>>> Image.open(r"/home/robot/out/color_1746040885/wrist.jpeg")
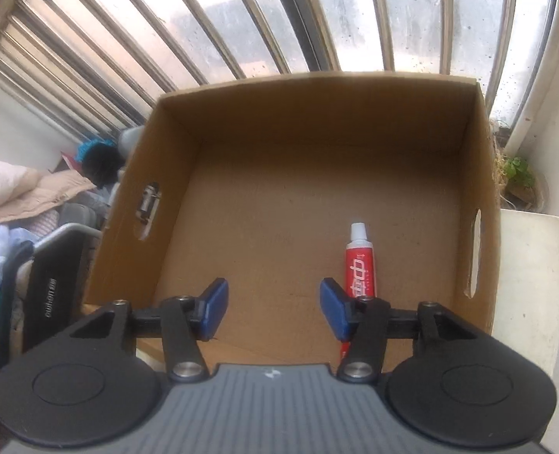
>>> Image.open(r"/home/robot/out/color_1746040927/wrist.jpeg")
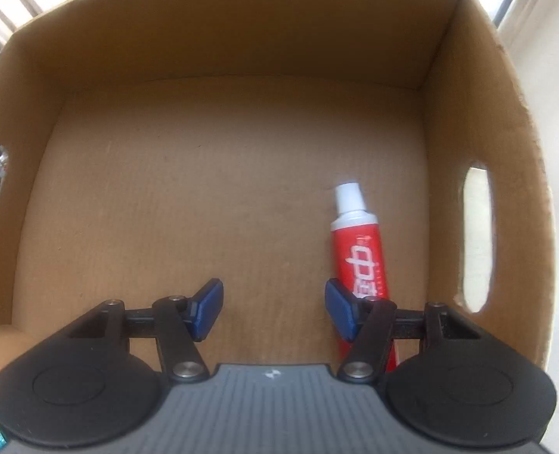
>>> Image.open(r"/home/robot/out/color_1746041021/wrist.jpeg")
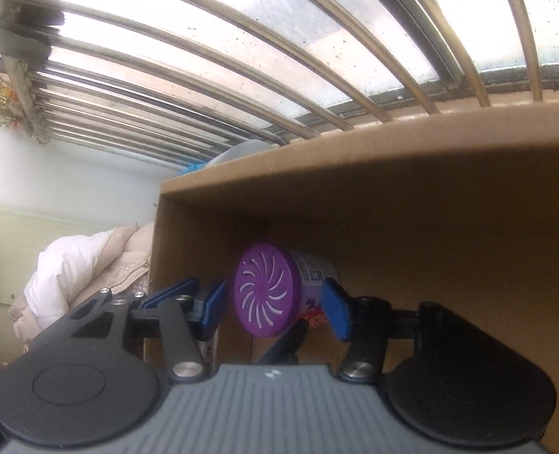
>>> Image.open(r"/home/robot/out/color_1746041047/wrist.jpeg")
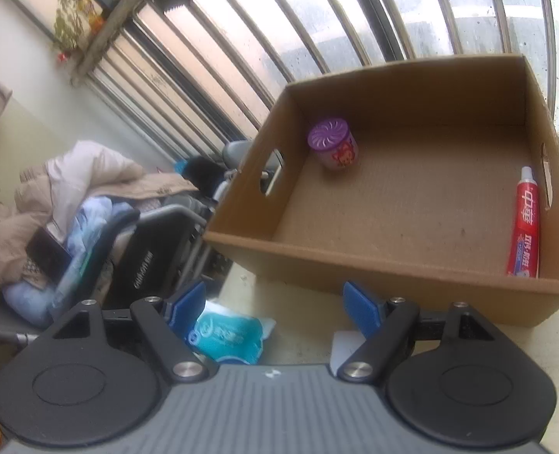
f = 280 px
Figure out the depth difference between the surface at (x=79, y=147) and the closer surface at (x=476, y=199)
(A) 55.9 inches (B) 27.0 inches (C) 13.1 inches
C

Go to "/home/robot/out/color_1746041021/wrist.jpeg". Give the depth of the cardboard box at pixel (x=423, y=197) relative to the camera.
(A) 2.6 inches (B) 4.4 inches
B

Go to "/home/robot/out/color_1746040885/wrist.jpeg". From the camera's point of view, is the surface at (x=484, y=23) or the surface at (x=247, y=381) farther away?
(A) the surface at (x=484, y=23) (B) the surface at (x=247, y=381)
A

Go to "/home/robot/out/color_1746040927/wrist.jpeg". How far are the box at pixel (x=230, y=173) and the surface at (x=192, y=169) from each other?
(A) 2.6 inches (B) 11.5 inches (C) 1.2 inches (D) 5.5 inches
C

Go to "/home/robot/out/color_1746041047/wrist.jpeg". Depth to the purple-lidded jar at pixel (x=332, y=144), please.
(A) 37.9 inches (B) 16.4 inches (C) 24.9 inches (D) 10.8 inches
B

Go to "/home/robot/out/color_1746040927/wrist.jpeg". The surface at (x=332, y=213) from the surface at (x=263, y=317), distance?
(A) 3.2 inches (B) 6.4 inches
A

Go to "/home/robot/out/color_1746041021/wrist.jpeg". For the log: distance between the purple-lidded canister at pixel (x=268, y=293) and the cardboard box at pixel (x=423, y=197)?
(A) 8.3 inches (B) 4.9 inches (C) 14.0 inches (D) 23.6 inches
B

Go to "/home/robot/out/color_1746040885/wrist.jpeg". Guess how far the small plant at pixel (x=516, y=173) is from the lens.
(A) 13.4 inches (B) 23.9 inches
B

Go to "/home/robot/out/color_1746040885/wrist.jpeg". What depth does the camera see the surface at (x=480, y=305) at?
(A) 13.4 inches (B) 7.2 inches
B

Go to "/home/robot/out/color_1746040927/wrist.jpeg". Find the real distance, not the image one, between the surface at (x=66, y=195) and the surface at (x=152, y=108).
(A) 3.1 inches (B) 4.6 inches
B

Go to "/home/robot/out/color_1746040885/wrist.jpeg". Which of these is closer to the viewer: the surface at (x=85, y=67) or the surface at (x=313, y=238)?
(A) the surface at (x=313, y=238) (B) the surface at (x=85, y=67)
A

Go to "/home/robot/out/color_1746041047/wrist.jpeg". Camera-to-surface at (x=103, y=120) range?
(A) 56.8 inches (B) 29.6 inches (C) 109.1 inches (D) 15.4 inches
A

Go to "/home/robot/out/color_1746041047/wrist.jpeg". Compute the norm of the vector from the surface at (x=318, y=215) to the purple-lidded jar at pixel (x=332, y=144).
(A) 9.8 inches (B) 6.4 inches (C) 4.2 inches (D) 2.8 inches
C

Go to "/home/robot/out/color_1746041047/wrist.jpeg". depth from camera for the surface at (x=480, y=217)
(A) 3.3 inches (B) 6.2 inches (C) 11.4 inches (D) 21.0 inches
C

